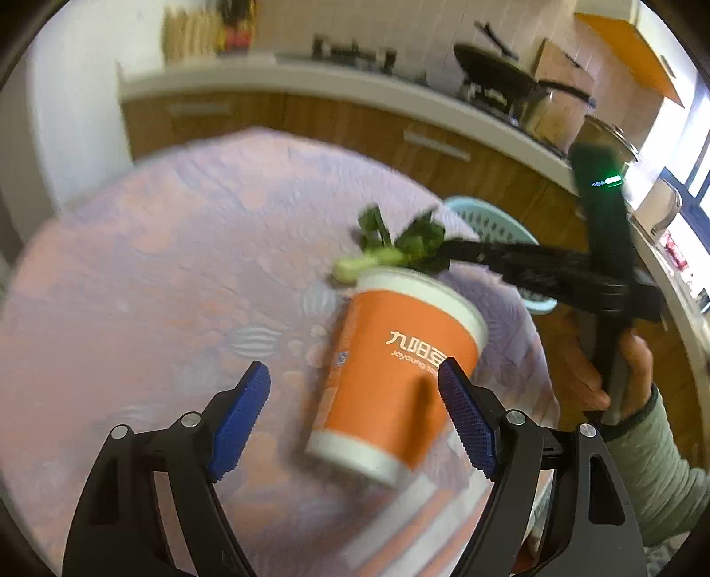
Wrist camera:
What is the true 3D distance from the spot at pixel (265,226) to the vegetable at (386,258) in centimetres? Roughly is fine.
about 11 centimetres
